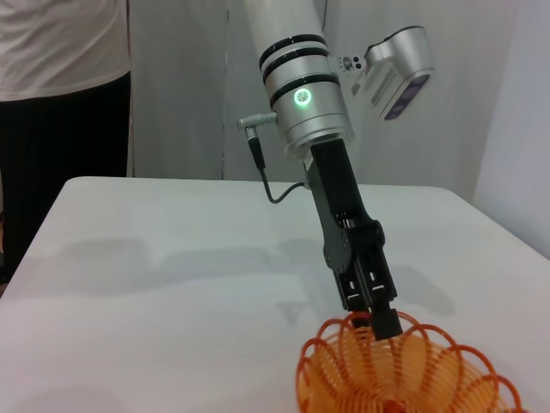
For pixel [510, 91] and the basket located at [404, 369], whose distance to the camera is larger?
pixel [510, 91]
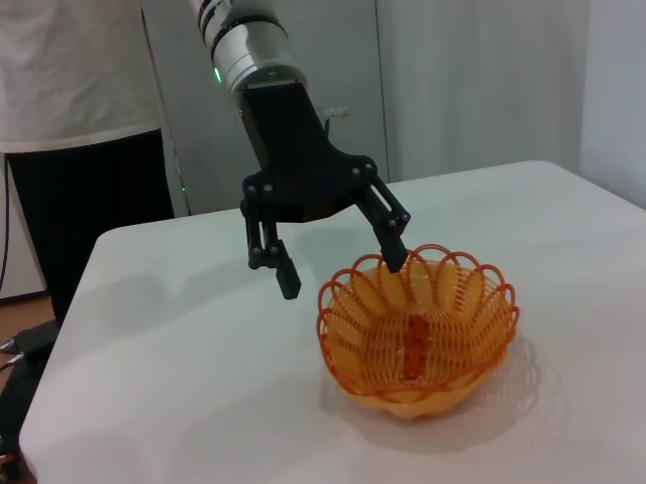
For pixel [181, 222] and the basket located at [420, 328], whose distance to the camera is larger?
pixel [181, 222]
